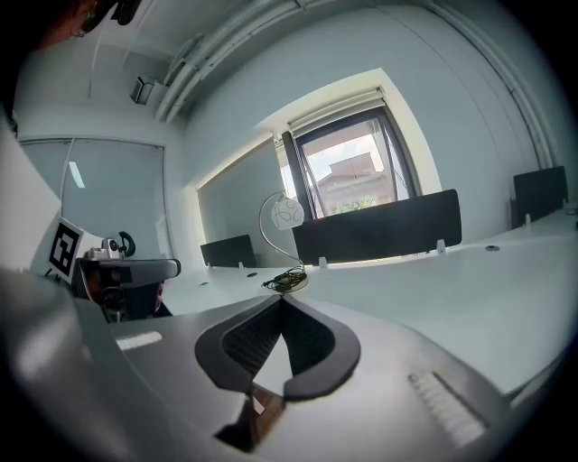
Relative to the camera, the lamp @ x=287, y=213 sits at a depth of 48.9 cm.
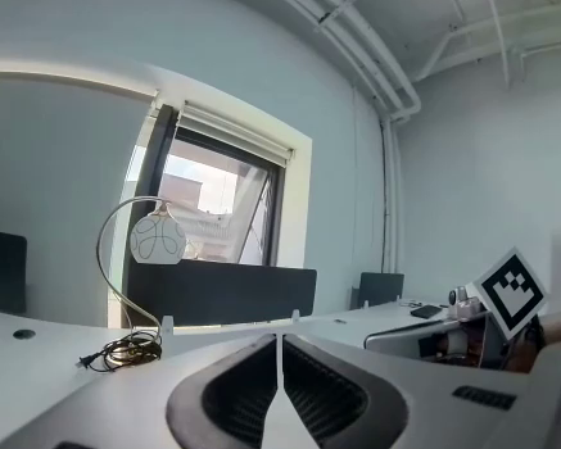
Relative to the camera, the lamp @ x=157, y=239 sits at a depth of 36.6 cm.
